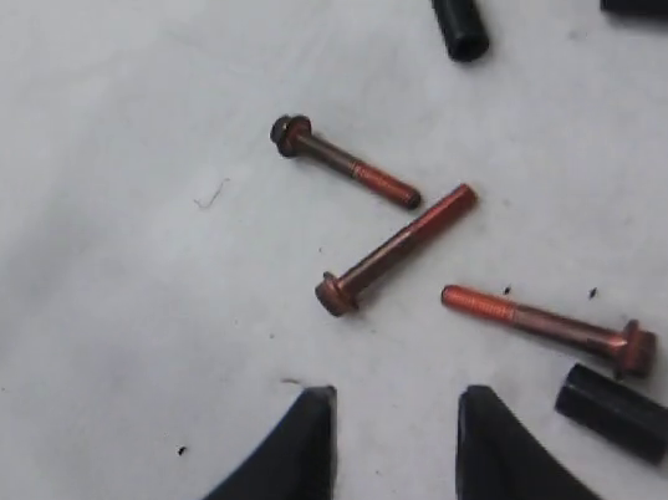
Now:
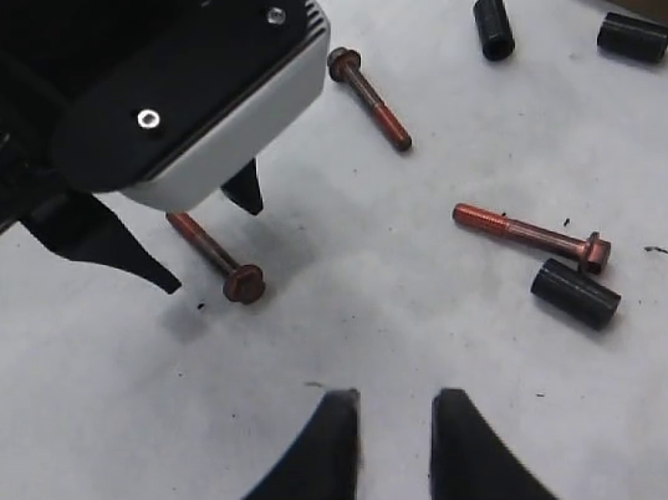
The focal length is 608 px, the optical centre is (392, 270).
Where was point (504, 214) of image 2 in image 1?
[508, 291]
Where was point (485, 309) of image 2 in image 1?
hidden
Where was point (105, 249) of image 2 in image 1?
moved
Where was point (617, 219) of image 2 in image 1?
[663, 281]
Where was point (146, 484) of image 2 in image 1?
out of view
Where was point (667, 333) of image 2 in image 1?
out of view
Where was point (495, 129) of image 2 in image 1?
[482, 167]
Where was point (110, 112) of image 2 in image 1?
moved
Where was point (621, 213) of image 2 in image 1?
out of view
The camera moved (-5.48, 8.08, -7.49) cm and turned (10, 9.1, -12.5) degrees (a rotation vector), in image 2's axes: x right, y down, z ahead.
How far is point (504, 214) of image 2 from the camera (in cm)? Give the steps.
Same point in image 1: (508, 291)
Lens distortion: small
Without the rotation = (508, 291) rotated by (-10, -9.1, 12.5) degrees = (393, 412)
Shift in y = 412 - 214 = 198 px
Pixels from centre = 412 - 270 = 142 px
Depth = (focal length * move down - pixels from centre * move ahead) / shift = (608 * 8.08 - 142 * (-7.49)) / 198 = (4912.64 - (-1063.58)) / 198 = 5976.22 / 198 = 30.2 cm
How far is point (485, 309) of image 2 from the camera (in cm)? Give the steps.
Same point in image 1: hidden, so can't triangulate
Depth ≈ 28.0 cm
